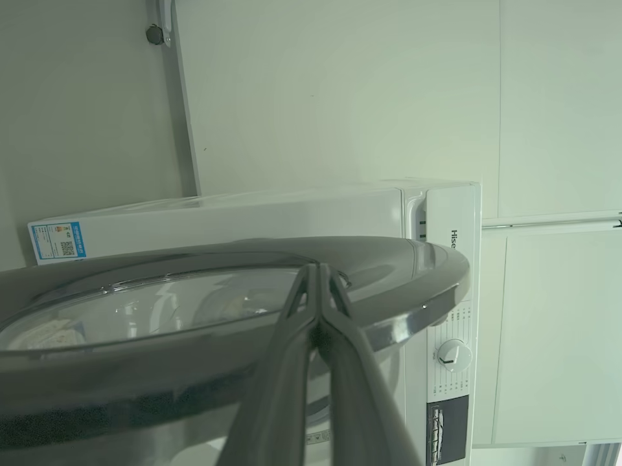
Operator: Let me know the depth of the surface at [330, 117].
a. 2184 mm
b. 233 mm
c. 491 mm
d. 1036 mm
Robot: d
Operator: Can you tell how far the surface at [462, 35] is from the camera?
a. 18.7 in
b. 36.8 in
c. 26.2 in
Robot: b
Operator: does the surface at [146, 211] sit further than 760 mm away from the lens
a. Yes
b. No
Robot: b
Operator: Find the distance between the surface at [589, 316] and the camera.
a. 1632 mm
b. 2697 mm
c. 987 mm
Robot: c
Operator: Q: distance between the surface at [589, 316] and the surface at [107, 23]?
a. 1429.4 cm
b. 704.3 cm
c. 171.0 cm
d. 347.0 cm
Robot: c
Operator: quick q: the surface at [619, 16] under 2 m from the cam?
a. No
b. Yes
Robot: b
